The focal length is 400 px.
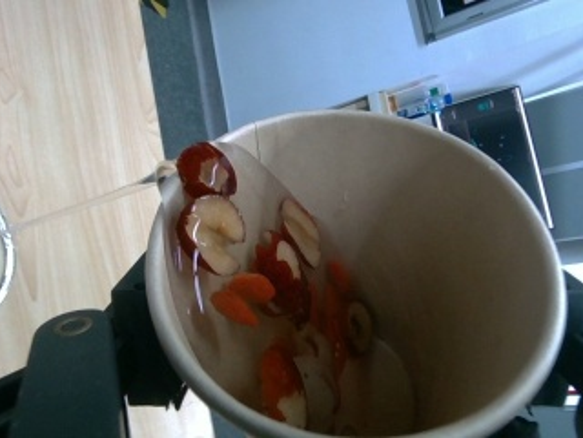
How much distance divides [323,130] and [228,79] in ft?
5.52

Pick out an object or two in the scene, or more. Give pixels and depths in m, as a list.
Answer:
- tilted paper cup (387, 274): 0.125 m

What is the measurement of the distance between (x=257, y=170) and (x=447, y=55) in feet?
4.60

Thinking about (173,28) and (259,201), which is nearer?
(259,201)

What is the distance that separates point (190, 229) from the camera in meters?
0.08

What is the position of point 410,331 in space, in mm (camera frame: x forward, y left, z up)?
(122, -37, -35)

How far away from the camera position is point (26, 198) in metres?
0.34

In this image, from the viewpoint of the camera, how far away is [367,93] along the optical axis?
1.41 metres

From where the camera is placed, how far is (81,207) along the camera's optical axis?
38.9 cm

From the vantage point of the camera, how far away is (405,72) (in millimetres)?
1348

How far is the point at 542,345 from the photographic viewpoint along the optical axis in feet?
0.20

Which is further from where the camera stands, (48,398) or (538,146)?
(538,146)

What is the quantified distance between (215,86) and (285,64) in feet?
1.08

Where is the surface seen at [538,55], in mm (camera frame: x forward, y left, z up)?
(1304, -828, 547)

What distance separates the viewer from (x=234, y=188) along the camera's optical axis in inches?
3.67

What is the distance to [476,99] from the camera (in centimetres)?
163.3

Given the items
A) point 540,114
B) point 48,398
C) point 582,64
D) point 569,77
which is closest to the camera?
point 48,398
